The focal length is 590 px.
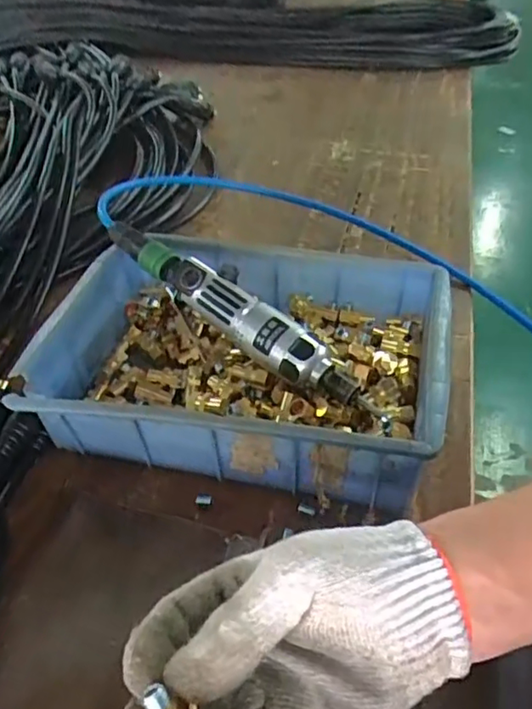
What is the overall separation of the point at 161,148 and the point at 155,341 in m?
0.395

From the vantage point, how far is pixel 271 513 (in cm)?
42.3

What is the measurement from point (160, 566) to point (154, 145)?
0.605m

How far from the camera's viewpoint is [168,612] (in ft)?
0.858

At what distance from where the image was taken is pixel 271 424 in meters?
0.368

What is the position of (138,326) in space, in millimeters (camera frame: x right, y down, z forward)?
(-118, -26, 544)

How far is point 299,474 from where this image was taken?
0.412 m

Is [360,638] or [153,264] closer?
[360,638]

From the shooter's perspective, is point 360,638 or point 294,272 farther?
point 294,272

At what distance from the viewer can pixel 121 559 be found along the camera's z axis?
1.256ft

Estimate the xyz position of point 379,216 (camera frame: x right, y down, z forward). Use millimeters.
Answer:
(137, -167, 717)

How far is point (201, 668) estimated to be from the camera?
0.741 feet

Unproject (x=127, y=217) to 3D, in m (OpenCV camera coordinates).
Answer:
(-0.167, -0.165, 0.714)

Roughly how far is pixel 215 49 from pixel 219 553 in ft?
3.500

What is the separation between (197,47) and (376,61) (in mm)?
354

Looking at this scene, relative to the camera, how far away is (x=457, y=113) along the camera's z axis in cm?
93.9

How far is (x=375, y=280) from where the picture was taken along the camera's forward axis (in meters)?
0.509

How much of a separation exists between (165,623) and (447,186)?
632mm

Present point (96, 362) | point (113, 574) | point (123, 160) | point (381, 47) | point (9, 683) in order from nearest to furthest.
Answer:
point (9, 683) → point (113, 574) → point (96, 362) → point (123, 160) → point (381, 47)

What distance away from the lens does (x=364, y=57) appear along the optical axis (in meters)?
1.117

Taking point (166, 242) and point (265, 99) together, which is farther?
point (265, 99)

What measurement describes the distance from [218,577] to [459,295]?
0.423 meters

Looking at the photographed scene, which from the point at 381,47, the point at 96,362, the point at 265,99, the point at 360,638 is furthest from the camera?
the point at 381,47
